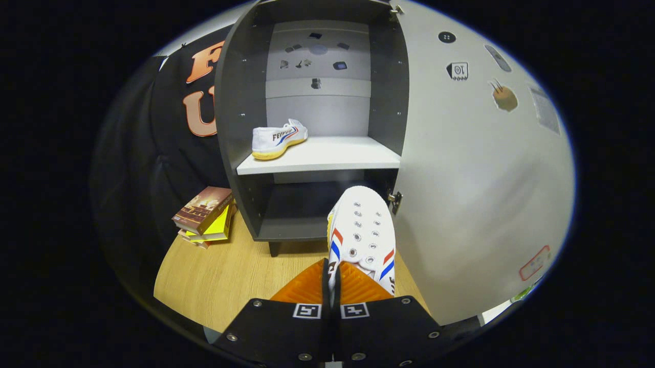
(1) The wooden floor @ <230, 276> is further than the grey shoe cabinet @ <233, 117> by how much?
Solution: Roughly 110 mm farther from the camera.
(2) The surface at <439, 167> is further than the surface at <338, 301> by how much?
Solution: Roughly 135 mm farther from the camera.
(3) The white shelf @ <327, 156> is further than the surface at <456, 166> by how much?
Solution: Roughly 157 mm farther from the camera.
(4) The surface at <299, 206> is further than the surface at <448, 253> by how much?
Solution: Roughly 289 mm farther from the camera.
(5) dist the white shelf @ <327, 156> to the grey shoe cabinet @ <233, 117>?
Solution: 210 mm or so.
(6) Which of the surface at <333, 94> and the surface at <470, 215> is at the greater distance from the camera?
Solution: The farther one is the surface at <333, 94>.
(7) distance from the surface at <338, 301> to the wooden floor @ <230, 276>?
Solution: Estimated: 460 mm.
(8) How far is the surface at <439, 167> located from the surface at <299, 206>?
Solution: Somewhere around 383 mm.
